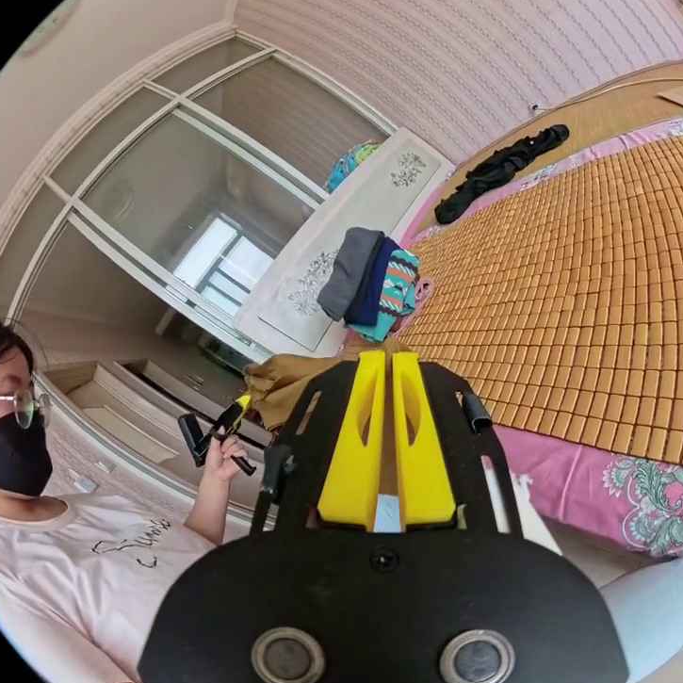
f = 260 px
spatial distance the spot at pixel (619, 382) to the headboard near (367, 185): 1.98 m
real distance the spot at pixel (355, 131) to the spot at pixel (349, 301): 2.24 m
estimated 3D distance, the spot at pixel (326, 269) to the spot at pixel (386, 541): 1.67 m
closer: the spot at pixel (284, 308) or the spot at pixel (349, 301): the spot at pixel (349, 301)
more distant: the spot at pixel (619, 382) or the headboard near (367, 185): the headboard near (367, 185)
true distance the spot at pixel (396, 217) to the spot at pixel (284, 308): 1.07 m
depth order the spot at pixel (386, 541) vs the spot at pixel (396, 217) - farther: the spot at pixel (396, 217)
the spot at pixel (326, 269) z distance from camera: 1.63 m
